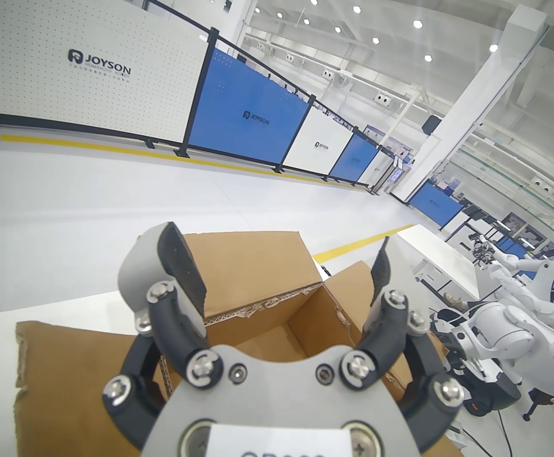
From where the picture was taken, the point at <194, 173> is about 2026 millimetres away.
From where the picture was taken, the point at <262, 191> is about 2457 millimetres away.
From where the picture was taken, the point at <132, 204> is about 1342 millimetres away.
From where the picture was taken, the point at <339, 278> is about 419 millimetres away.
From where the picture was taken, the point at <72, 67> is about 1271 millimetres away.
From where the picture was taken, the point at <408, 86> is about 6801 millimetres away.
